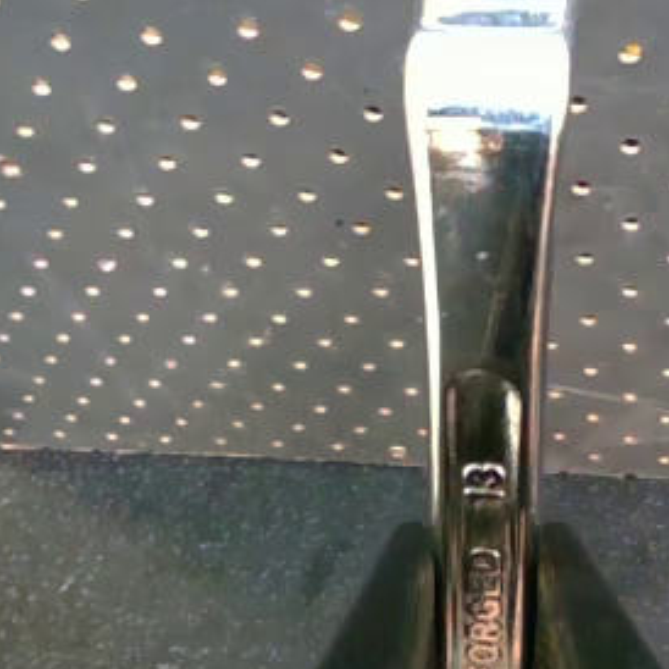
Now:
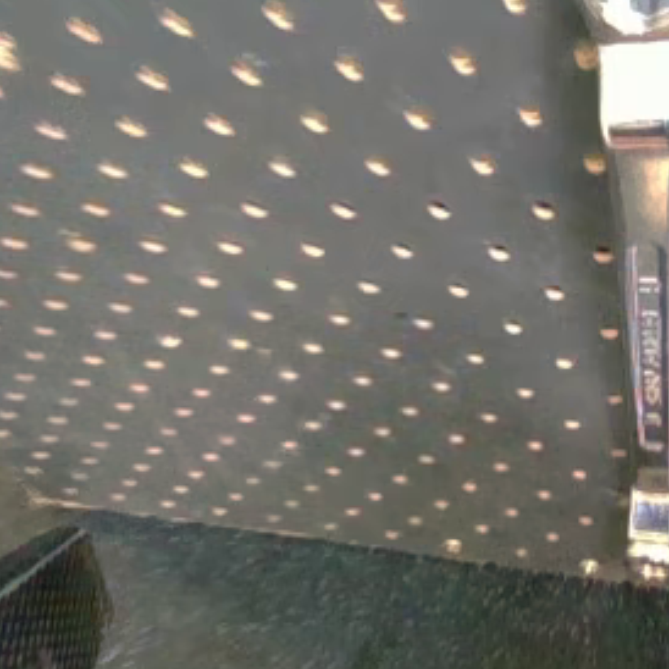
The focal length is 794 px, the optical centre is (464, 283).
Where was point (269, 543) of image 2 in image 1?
[218, 465]
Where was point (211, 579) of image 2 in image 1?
[161, 505]
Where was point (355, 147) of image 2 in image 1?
[288, 53]
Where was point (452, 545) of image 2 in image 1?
[398, 451]
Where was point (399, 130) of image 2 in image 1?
[330, 34]
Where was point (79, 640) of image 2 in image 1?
on the gripper
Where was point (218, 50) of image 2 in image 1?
out of view
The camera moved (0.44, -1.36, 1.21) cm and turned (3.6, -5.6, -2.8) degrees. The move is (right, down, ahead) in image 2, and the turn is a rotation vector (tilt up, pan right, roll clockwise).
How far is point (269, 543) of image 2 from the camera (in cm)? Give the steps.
Same point in image 1: (218, 465)
Lens distortion: small
Corrected for the turn = (218, 465) rotated by (-3.6, 5.6, 2.8) degrees = (288, 503)
Parallax in y = 503 - 543 = -40 px
Pixels from centre = 503 - 283 = 220 px
Depth = (focal length * move down - pixels from centre * move ahead) / parallax = (794 * (-1.36) - 220 * 1.21) / (-40) = (-1079.84 - 266.2) / (-40) = -1346.04 / (-40) = 33.7 cm
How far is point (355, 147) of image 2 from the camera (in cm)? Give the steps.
Same point in image 1: (288, 53)
Lens distortion: small
Corrected for the turn = (288, 53) rotated by (-3.6, 5.6, 2.8) degrees = (380, 103)
Parallax in y = 103 - 147 = -44 px
Pixels from centre = 103 - 283 = -180 px
Depth = (focal length * move down - pixels from centre * move ahead) / parallax = (794 * (-1.36) - (-180) * 1.21) / (-44) = (-1079.84 - (-217.8)) / (-44) = -862.04 / (-44) = 19.6 cm
